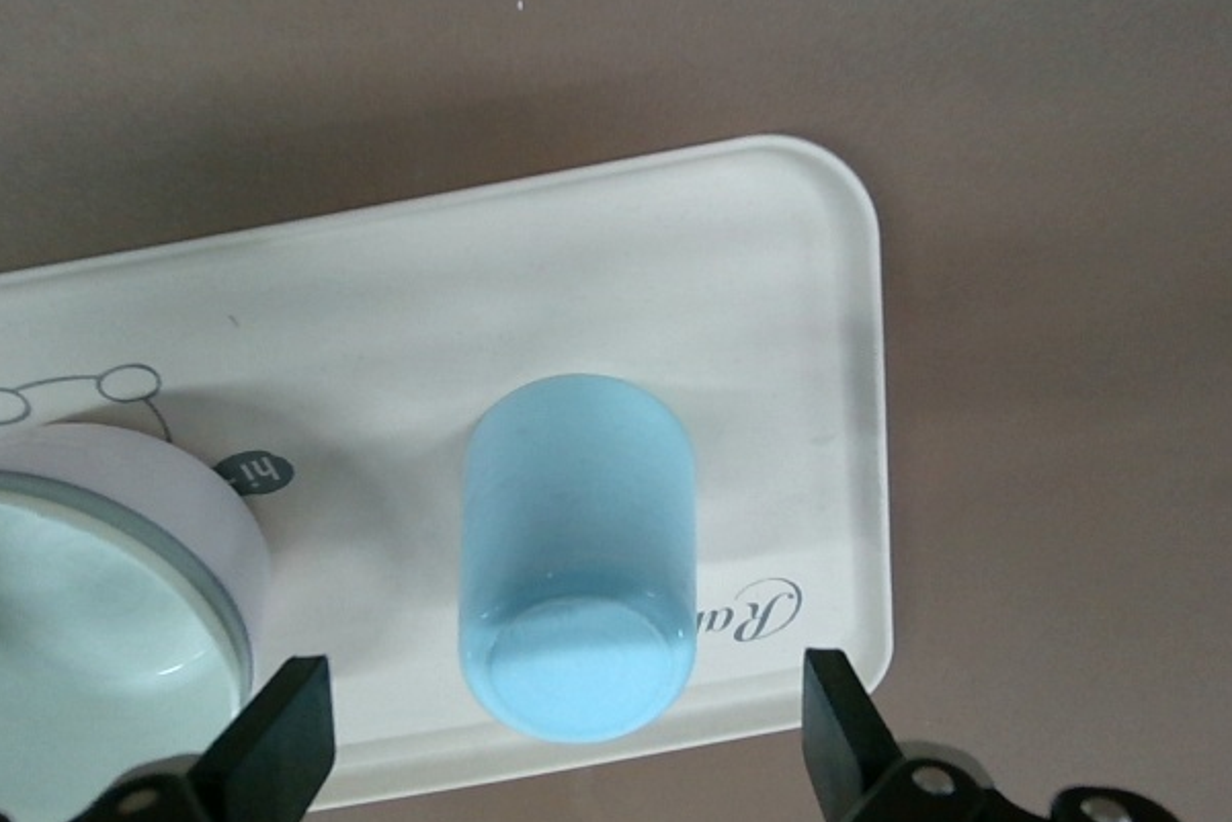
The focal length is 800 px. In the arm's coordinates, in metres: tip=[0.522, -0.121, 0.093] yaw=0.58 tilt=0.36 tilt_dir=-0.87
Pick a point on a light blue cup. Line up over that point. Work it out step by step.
Light blue cup: at (581, 499)
Spot straight below the gripper: (571, 627)
Error right in the picture: about 0.002 m
Error up in the picture: about 0.012 m
Picture right, in the arm's axes = (cos(yaw), sin(yaw)) = (cos(0.58), sin(0.58)) = (0.836, 0.548)
Picture up, in the arm's axes = (-sin(yaw), cos(yaw)) = (-0.548, 0.836)
Move = error right * picture right + error up * picture up = 0.002 * (0.836, 0.548) + 0.012 * (-0.548, 0.836) = (-0.005, 0.011) m
Goal = tip + move = (0.522, -0.121) + (-0.005, 0.011) = (0.517, -0.110) m
Length of the move = sqrt((-0.005)^2 + 0.011^2) = 0.012 m
Already lined up (within 0.02 m)? 0.012 < 0.02, so yes
